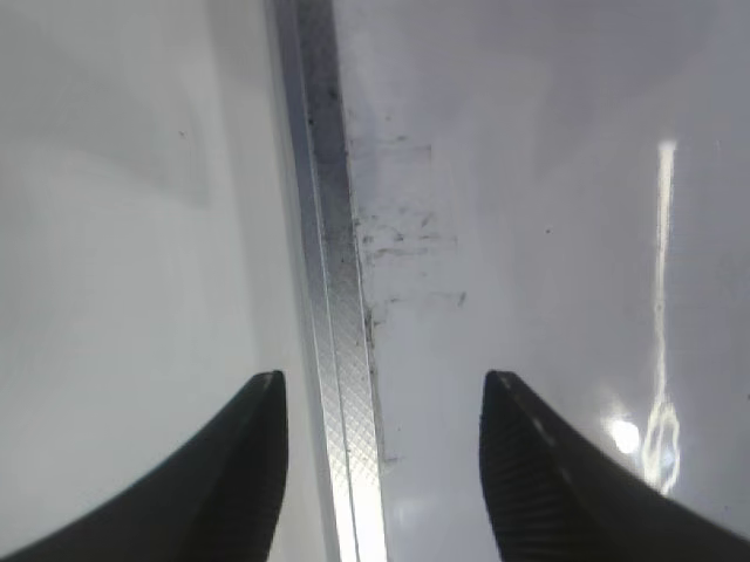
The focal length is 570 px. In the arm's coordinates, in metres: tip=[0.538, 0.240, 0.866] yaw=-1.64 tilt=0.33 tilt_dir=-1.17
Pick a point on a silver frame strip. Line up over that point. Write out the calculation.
Silver frame strip: at (306, 28)
Where the gripper would land: (326, 321)
Offset right in the image: about -0.004 m
Offset up in the image: about 0.085 m
Image right, in the arm's axes = (cos(yaw), sin(yaw)) = (cos(-1.64), sin(-1.64)) = (-0.069, -0.998)
Image up, in the arm's axes = (-sin(yaw), cos(yaw)) = (0.998, -0.069)
Move = offset right * image right + offset up * image up = -0.004 * (-0.069, -0.998) + 0.085 * (0.998, -0.069) = (0.085, -0.002) m
New position = tip + move = (0.538, 0.240) + (0.085, -0.002) = (0.623, 0.238) m
Distance to move = sqrt(0.085^2 + (-0.002)^2) = 0.085 m
Lined up before moving (within 0.02 m)? 0.085 >= 0.02, so no
